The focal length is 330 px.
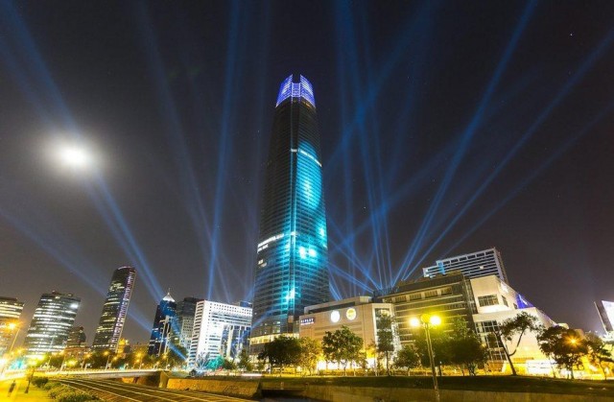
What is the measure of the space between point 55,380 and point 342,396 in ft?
211

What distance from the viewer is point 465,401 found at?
3941 centimetres

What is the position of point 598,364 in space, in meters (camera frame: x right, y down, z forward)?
(60.39, 33.83, 67.81)

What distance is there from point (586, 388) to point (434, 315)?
2919 cm

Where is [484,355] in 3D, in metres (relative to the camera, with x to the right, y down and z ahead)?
(35.59, 30.89, 65.38)

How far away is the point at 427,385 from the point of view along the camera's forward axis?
1914 inches

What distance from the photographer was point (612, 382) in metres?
44.7

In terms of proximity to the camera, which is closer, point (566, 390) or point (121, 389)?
point (566, 390)

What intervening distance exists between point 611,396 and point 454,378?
27106 millimetres

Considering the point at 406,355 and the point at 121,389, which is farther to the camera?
the point at 406,355

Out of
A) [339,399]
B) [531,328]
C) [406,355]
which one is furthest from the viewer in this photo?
[406,355]

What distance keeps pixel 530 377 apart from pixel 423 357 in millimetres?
19231

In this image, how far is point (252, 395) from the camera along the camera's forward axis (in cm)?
6906

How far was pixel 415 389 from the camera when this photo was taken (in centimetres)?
4603

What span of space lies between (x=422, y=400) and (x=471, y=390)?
701 cm

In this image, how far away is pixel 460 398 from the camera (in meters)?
40.0

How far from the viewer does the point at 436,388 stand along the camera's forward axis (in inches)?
835

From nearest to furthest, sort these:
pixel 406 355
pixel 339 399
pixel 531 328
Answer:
pixel 339 399 < pixel 531 328 < pixel 406 355

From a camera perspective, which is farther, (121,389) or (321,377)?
(321,377)

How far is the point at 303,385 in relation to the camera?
66.7 m

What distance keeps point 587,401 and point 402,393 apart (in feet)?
73.8

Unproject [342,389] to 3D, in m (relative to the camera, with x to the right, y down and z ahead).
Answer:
(6.22, 32.53, 56.56)

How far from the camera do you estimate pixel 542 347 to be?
63562mm
